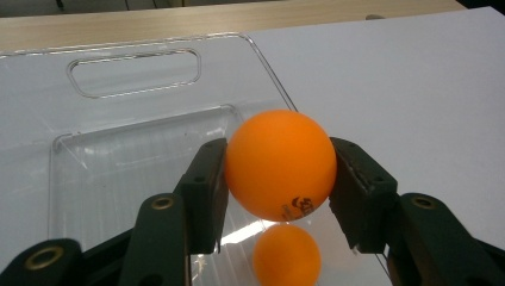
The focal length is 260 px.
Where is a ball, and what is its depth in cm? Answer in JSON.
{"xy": [281, 157], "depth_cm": 7.0}
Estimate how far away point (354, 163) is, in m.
0.078
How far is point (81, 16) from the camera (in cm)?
32.9
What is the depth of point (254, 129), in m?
0.077
